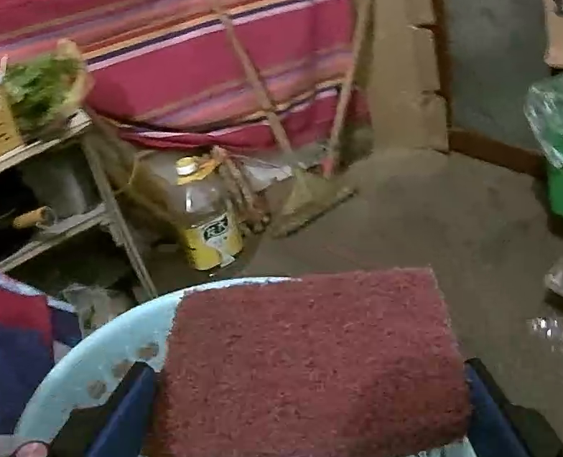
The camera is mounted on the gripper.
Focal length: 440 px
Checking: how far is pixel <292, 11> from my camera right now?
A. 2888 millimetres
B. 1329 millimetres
B
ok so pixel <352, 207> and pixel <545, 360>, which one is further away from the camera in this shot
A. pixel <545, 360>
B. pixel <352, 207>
B
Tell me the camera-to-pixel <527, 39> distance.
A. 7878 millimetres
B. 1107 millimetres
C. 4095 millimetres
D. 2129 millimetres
B
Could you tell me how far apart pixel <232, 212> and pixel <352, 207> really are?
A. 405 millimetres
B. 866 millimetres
A
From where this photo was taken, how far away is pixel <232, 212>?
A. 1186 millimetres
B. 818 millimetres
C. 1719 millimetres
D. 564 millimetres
A
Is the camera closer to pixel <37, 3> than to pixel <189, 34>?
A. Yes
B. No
A
